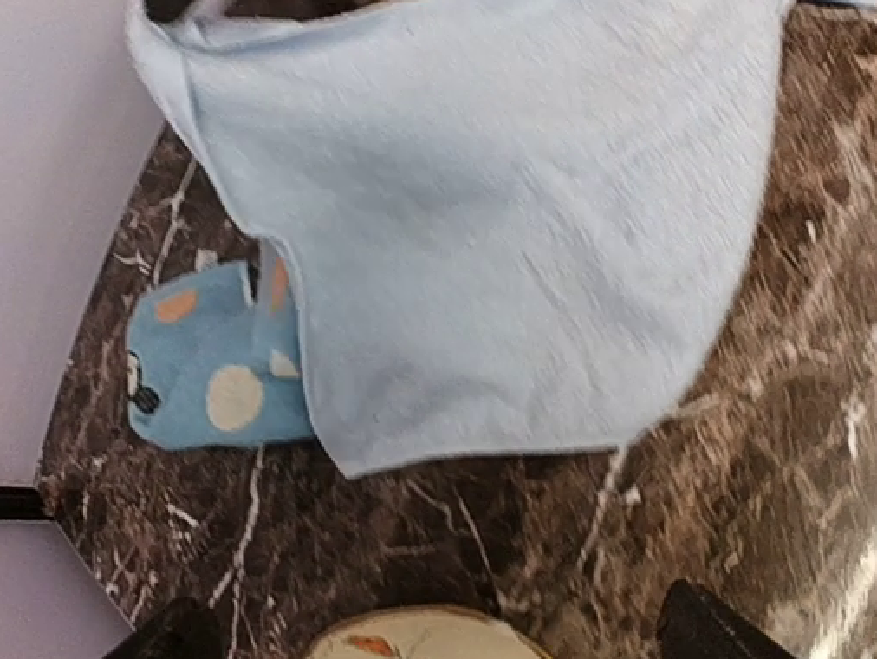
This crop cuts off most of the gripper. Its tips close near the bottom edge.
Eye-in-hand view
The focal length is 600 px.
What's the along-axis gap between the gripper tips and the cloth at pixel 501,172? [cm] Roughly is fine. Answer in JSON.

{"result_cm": 24}

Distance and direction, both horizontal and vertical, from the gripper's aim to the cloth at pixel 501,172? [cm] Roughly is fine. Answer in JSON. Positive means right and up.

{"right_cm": 3, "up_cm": 3}

